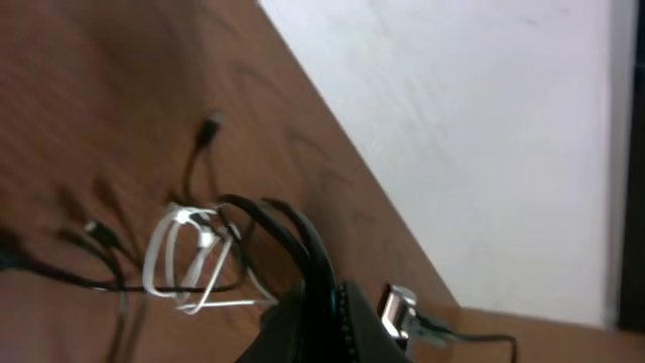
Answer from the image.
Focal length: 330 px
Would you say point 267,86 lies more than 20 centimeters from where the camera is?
yes
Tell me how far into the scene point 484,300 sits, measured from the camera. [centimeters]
95.6 centimeters
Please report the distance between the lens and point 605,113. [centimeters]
39.2 centimeters
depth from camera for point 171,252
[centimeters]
31.6 centimeters
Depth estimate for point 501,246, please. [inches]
27.4 inches
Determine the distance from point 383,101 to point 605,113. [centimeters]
27.3 centimeters
